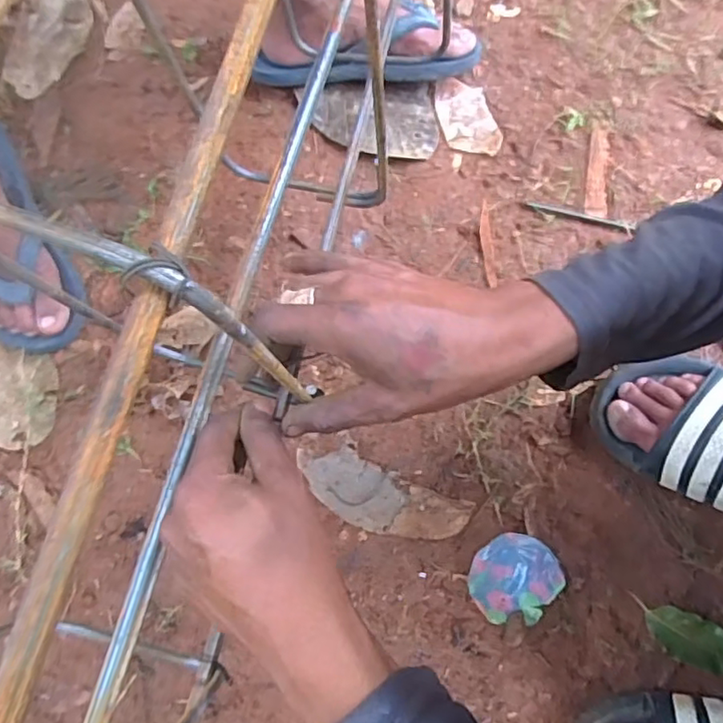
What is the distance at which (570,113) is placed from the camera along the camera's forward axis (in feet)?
2.134

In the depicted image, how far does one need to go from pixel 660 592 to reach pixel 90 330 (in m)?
0.568

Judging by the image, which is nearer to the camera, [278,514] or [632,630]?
[278,514]

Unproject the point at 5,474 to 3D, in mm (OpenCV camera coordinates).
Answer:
(-326, 103, 556)

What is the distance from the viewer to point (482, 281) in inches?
23.56

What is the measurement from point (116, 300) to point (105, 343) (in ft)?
0.146

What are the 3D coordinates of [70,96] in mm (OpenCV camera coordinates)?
(-316, -287, 658)

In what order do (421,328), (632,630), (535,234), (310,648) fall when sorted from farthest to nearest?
(535,234) > (632,630) > (421,328) > (310,648)

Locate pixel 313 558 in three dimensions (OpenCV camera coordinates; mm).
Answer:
(-22, 88, 273)

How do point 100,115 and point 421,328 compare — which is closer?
point 421,328

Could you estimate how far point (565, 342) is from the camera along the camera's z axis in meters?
0.300

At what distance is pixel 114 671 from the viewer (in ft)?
1.014

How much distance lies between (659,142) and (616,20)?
0.539 feet

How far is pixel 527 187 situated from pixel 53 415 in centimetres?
52.4

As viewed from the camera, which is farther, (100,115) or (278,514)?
(100,115)

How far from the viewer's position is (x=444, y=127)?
0.653 metres

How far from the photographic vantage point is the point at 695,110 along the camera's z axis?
0.656 metres

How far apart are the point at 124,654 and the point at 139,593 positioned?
0.030m

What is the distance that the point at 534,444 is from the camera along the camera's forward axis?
22.02 inches

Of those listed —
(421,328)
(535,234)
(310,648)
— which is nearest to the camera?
(310,648)

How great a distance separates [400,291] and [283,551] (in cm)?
13.6

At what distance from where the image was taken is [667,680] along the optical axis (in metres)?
0.493

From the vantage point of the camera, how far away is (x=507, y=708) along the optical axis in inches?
19.28
